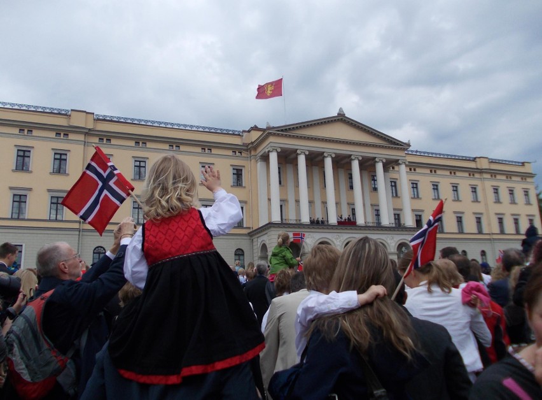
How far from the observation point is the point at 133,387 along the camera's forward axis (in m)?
2.27

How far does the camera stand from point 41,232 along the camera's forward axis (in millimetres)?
29984

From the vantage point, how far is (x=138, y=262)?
259cm

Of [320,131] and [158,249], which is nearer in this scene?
[158,249]

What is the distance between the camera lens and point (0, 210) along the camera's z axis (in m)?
29.3

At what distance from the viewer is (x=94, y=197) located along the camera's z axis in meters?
4.71

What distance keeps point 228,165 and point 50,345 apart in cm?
3413

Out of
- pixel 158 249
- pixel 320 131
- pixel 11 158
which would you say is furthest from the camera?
pixel 320 131

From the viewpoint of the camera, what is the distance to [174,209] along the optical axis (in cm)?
255

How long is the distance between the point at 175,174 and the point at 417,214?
4524 cm

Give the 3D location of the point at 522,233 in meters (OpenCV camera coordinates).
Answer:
(30.87, 4.10, 48.91)

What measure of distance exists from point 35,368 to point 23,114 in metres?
33.8

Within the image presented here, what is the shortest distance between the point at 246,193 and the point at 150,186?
34136 millimetres

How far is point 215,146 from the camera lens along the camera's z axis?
3675cm

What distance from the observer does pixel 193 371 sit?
2.17 metres

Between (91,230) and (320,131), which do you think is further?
(320,131)

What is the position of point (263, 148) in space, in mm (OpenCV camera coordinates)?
(-662, -4694, 36094)

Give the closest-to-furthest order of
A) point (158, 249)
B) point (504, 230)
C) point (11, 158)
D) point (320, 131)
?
1. point (158, 249)
2. point (11, 158)
3. point (320, 131)
4. point (504, 230)

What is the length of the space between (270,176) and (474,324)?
31252 mm

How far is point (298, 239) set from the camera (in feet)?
57.1

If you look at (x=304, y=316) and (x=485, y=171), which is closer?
(x=304, y=316)

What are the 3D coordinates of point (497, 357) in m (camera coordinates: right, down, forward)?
(2.25, 1.56, 3.96)

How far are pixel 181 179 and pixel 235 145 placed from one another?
35.2 m
